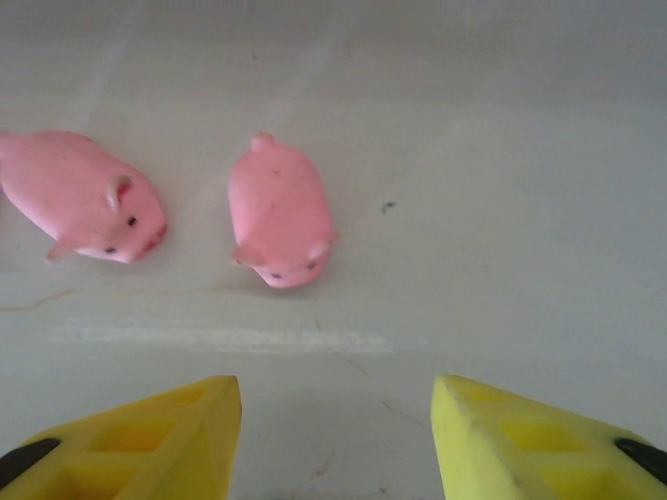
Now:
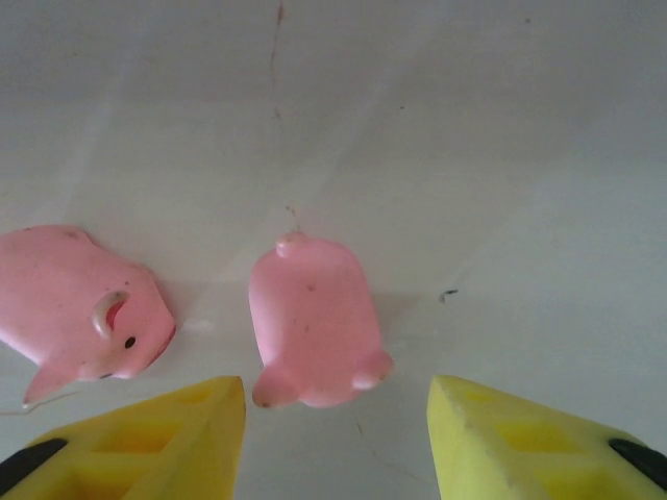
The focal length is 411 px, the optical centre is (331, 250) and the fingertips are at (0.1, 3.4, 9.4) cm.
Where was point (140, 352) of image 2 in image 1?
[139, 235]
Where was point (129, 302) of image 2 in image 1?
[133, 190]
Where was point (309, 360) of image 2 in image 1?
[274, 232]
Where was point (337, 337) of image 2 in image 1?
[296, 214]
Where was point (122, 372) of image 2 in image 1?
[123, 253]
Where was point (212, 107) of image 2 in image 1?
[203, 47]
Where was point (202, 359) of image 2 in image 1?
[188, 260]
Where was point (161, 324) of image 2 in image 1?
[156, 217]
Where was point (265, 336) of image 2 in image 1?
[239, 215]
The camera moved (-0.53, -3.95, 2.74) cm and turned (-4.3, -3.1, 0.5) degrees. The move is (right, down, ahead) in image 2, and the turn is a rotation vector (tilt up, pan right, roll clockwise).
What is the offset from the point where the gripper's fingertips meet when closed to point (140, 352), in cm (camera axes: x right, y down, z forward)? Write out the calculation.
Match in image 1: (139, 235)
Lens distortion: small
Without the rotation = (139, 235) rotated by (4.3, 3.1, -0.5) degrees = (164, 206)
Parallax in y = 206 - 352 = -146 px
Pixels from centre = 206 - 250 = -44 px
Depth = (focal length * move down - pixels from centre * move ahead) / parallax = (411 * (-3.95) - (-44) * 2.74) / (-146) = (-1623.45 - (-120.56)) / (-146) = -1502.89 / (-146) = 10.3 cm
Right of the camera = (x - centre x) * depth / focal length = (140 - 331) * 10.3 / 411 = -4.8 cm
Down from the camera = (y - centre y) * depth / focal length = (352 - 250) * 10.3 / 411 = 2.6 cm
Offset = (right, down, depth) - fingertips = (-4.8, 2.6, 10.3) - (0.1, 3.4, 9.4) = (-4.9, -0.8, 0.9) cm
Between the fingers? maybe
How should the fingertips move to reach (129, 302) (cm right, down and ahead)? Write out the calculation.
Match in image 1: (133, 190)
Lens distortion: small
Without the rotation = (133, 190) rotated by (4.3, 3.1, -0.5) degrees = (157, 162)
Parallax in y = 162 - 302 = -140 px
Pixels from centre = 162 - 250 = -88 px
Depth = (focal length * move down - pixels from centre * move ahead) / parallax = (411 * (-3.95) - (-88) * 2.74) / (-140) = (-1623.45 - (-241.12)) / (-140) = -1382.33 / (-140) = 9.9 cm
Right of the camera = (x - centre x) * depth / focal length = (129 - 331) * 9.9 / 411 = -4.9 cm
Down from the camera = (y - centre y) * depth / focal length = (302 - 250) * 9.9 / 411 = 1.3 cm
Offset = (right, down, depth) - fingertips = (-4.9, 1.3, 9.9) - (0.1, 3.4, 9.4) = (-5.0, -2.1, 0.5) cm
Between the fingers? no
